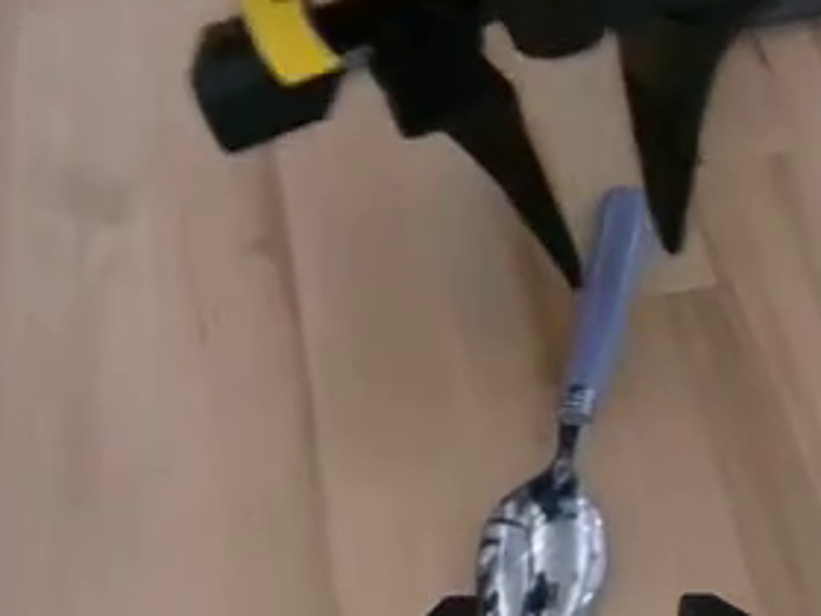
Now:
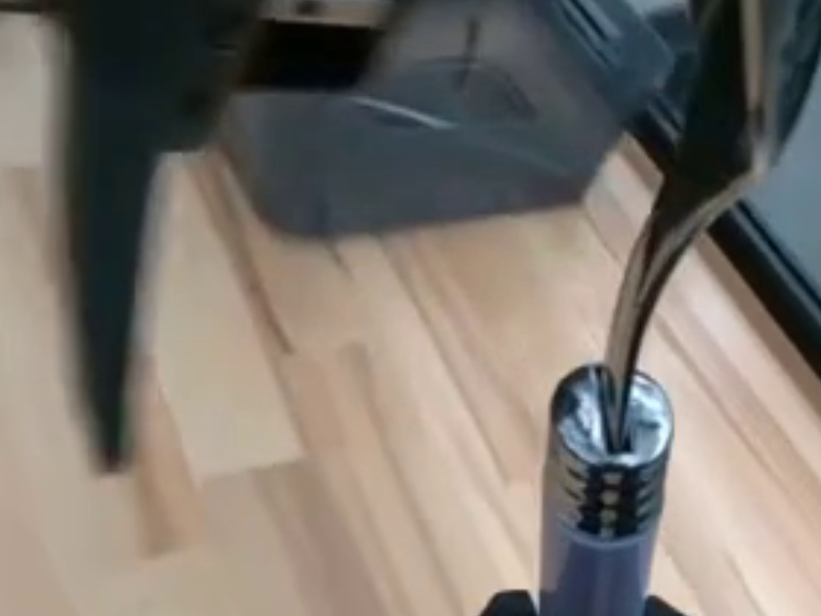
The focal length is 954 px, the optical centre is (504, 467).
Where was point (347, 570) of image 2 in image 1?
[761, 412]
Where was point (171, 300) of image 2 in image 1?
[574, 106]
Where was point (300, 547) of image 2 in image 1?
[708, 382]
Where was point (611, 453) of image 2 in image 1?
moved
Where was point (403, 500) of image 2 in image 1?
out of view
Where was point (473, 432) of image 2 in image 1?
out of view
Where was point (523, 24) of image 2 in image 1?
out of view
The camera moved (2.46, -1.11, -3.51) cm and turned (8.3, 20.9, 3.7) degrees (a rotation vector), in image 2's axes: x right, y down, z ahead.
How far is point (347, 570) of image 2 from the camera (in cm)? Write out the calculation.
Same point in image 1: (761, 412)
Lens distortion: small
With the camera's turn undone = (761, 412) rotated by (-8.3, -20.9, -3.7) degrees = (407, 547)
Parallax in x = 407 - 347 = 60 px
Pixels from centre = 407 - 504 = -97 px
Depth = (focal length * move right - pixels from centre * move ahead) / parallax = (954 * 2.46 - (-97) * (-3.51)) / 60 = (2346.84 - 340.47) / 60 = 2006.37 / 60 = 33.4 cm
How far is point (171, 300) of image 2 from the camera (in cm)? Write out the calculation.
Same point in image 1: (574, 106)
Lens distortion: small
With the camera's turn undone = (574, 106) rotated by (-8.3, -20.9, -3.7) degrees = (202, 253)
Parallax in y = 253 - 300 = -47 px
Pixels from centre = 253 - 467 = -214 px
Depth = (focal length * move down - pixels from centre * move ahead) / parallax = (954 * (-1.11) - (-214) * (-3.51)) / (-47) = (-1058.94 - 751.14) / (-47) = -1810.08 / (-47) = 38.5 cm
